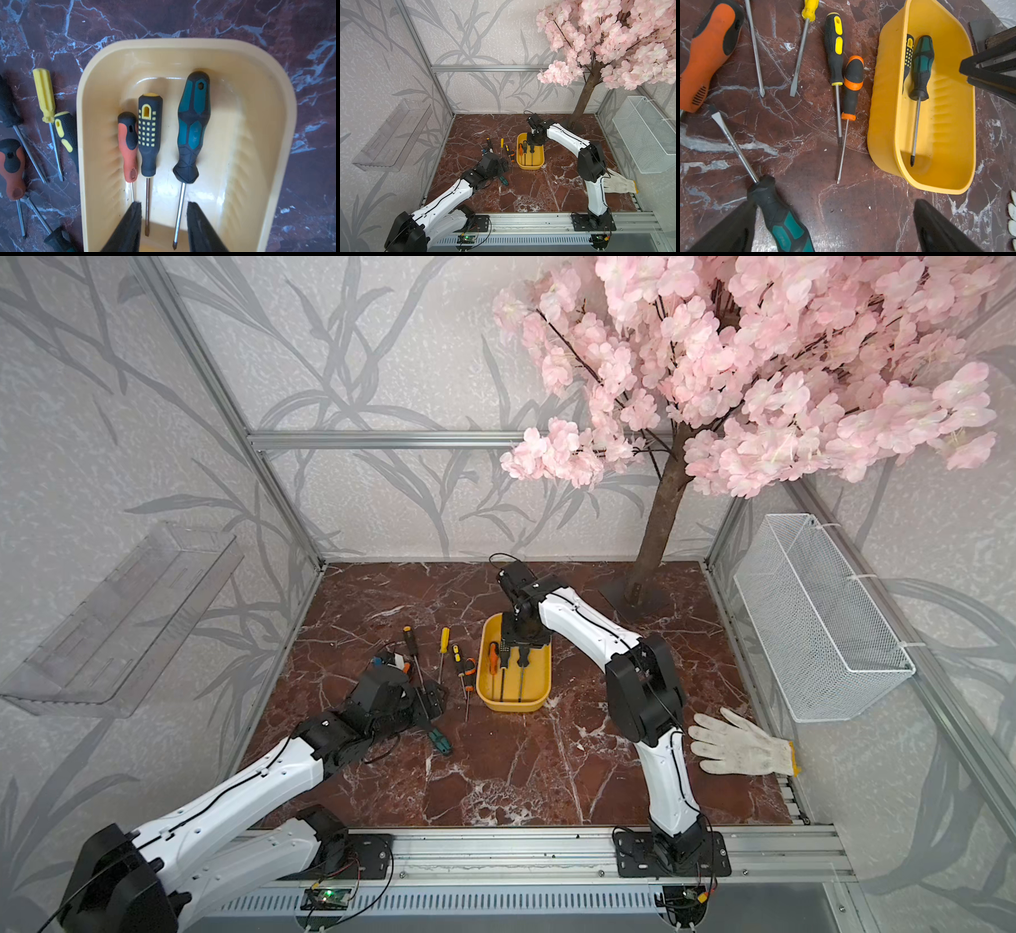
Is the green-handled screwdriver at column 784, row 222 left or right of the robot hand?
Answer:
left
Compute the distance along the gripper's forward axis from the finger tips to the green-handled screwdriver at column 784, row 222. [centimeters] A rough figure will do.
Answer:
3
